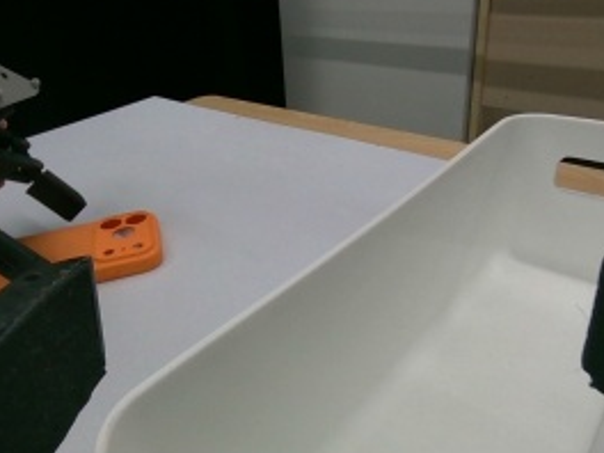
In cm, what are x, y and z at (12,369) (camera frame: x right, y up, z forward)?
(-3.8, -1.9, 6.5)

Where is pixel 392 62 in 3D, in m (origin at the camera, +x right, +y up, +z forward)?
(0.284, 0.513, 1.576)

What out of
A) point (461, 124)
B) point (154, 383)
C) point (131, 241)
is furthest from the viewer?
point (461, 124)

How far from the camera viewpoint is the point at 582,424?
212 mm

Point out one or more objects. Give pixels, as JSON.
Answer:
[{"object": "slot handle", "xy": [598, 172]}, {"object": "case", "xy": [58, 257]}]

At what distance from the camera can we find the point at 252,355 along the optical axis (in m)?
0.156

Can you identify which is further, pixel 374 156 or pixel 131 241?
pixel 374 156

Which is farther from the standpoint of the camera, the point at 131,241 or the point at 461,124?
the point at 461,124

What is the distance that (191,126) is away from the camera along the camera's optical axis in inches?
24.14

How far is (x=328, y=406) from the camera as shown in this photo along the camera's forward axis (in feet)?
0.663

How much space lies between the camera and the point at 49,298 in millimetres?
74

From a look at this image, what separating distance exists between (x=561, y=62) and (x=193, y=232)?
1.256 metres

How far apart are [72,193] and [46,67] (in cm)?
84.6

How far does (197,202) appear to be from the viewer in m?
0.433

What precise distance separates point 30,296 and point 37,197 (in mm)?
358

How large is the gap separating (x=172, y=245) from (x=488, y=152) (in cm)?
23.0

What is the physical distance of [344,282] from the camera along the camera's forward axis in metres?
0.186

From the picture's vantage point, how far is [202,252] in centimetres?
36.1
